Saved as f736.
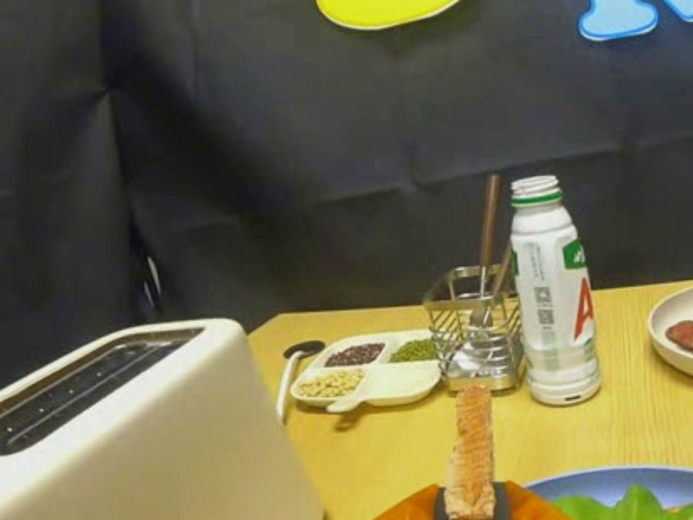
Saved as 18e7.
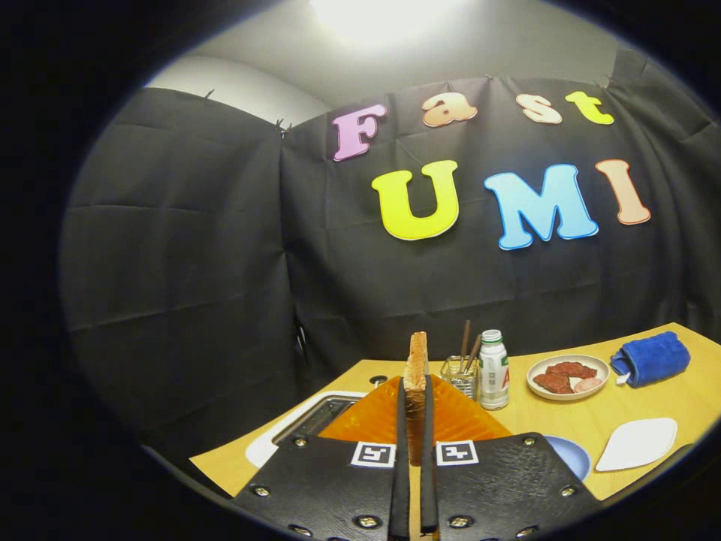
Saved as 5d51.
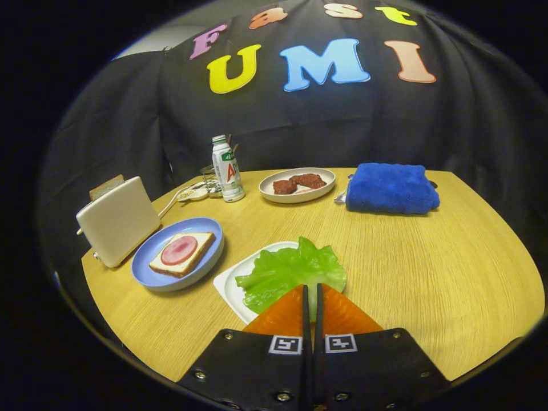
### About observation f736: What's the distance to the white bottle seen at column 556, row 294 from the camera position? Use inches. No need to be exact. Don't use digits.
sixteen inches

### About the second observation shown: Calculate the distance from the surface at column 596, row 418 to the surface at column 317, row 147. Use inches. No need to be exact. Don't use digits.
fifty-seven inches

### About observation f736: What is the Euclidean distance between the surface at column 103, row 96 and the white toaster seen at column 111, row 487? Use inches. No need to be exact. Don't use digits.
thirty-nine inches

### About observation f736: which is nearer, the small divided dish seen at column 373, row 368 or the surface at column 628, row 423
the surface at column 628, row 423

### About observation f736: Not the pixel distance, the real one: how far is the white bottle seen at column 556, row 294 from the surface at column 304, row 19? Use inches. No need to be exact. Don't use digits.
twenty-seven inches

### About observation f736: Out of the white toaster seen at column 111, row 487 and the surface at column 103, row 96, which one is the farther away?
the surface at column 103, row 96

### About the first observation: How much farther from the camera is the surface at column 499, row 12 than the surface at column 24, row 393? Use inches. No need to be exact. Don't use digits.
eighteen inches

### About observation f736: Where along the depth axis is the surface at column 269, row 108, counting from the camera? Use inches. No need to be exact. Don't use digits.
thirty-four inches

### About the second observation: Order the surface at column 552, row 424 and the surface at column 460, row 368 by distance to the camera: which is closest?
the surface at column 552, row 424

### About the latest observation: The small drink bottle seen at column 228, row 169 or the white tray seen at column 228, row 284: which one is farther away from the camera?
the small drink bottle

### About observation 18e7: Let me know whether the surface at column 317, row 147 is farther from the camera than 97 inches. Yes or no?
no

